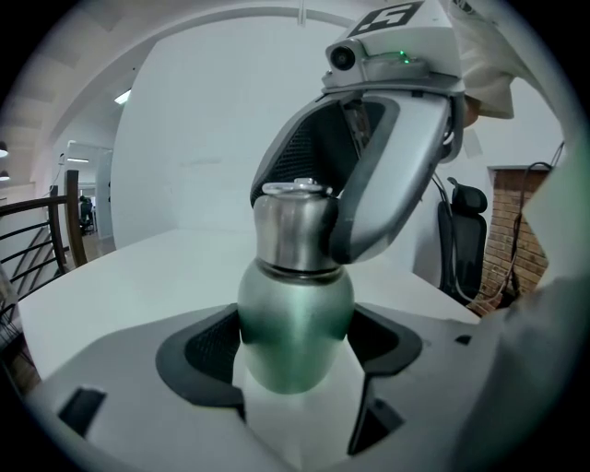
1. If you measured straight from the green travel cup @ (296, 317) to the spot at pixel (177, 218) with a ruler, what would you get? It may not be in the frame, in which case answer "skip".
70 cm
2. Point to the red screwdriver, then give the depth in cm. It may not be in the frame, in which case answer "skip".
skip
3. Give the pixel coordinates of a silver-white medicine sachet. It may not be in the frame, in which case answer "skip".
skip
